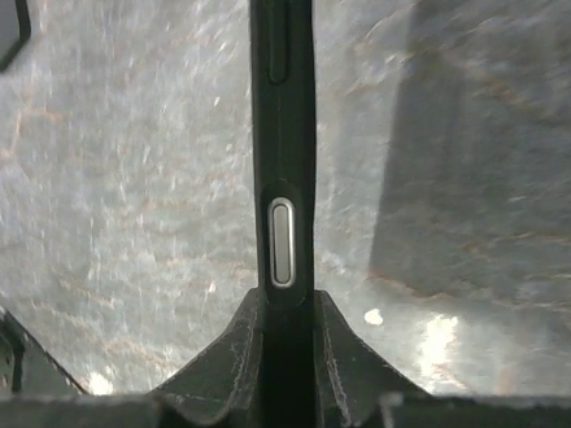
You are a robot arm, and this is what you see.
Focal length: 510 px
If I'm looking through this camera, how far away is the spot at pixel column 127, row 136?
0.318m
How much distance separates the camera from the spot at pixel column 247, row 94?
0.248m
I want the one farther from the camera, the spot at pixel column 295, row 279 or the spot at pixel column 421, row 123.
The spot at pixel column 421, row 123
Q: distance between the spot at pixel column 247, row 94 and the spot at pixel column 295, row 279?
0.162m
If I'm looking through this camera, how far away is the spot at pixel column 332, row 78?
0.215m
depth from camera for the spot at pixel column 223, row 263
0.260m
